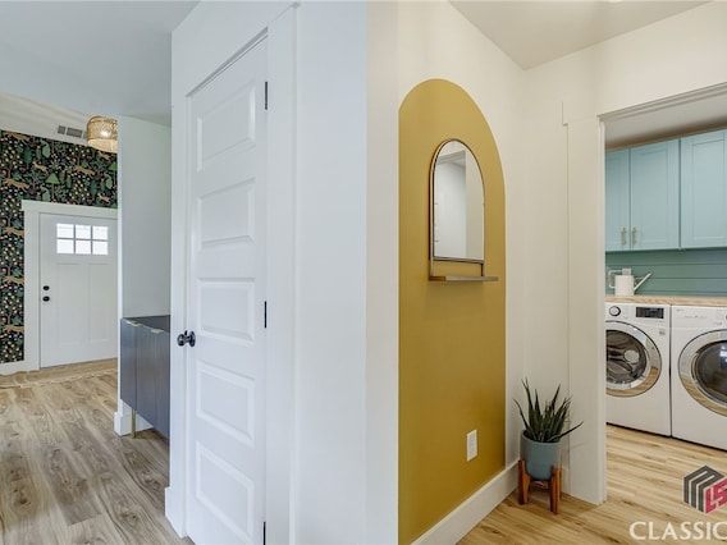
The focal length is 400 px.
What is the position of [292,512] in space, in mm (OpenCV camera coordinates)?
(-225, 766, 1274)

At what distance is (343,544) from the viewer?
1.12m

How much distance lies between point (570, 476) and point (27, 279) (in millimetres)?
5841

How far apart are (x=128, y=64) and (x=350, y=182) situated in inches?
82.7

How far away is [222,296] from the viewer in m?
1.66

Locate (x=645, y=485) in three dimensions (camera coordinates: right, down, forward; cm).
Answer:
(156, 118, 213)

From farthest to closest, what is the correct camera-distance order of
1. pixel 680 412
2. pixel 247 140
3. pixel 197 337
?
pixel 680 412 → pixel 197 337 → pixel 247 140

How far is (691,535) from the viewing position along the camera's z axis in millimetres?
1722

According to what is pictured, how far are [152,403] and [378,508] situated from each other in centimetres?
200

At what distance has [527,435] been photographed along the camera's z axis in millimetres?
1984

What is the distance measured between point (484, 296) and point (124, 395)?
8.98 feet

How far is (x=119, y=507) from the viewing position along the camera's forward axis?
2.08 metres

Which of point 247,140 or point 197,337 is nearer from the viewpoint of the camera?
point 247,140

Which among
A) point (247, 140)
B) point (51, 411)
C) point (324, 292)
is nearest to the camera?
point (324, 292)

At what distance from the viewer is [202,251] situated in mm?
1789

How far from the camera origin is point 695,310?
102 inches

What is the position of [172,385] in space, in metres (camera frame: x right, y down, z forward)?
(-0.94, 0.56, 1.99)

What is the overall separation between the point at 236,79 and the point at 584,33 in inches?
65.6

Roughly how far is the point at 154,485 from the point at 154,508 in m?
0.26

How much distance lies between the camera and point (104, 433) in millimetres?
3060

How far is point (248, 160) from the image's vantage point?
151 centimetres

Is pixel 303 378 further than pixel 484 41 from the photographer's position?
No

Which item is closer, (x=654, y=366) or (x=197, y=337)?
(x=197, y=337)
